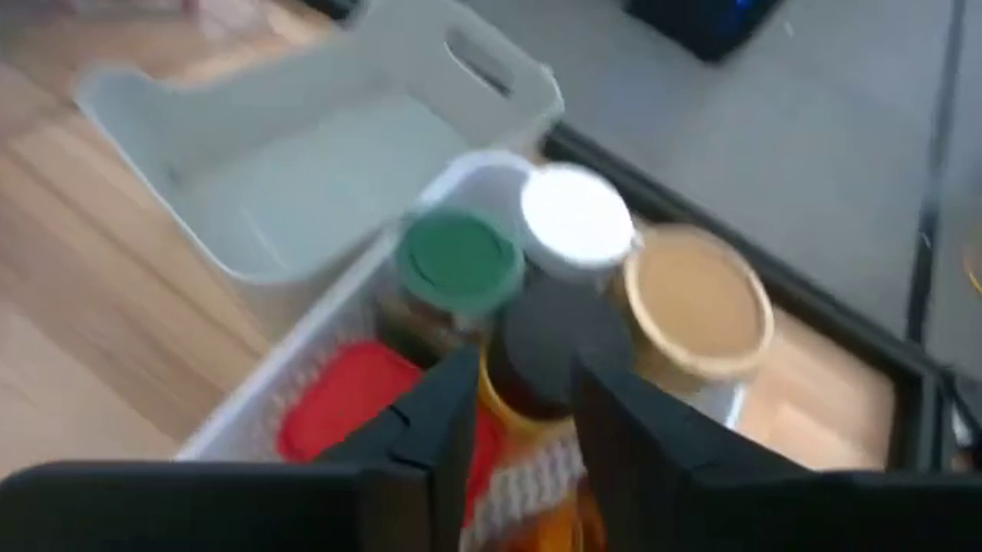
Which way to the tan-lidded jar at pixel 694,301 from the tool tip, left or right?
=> right
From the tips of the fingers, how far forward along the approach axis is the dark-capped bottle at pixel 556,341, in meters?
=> 0.04 meters
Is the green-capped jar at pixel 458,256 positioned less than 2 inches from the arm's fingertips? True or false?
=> false
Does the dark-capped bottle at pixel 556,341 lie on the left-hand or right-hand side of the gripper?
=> right
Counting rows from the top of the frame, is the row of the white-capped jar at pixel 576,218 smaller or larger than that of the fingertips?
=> smaller
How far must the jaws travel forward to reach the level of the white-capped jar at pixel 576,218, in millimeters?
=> 88 millimeters
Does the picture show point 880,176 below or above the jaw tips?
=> above
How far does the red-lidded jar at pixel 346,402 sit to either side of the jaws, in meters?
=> left: 0.06 meters
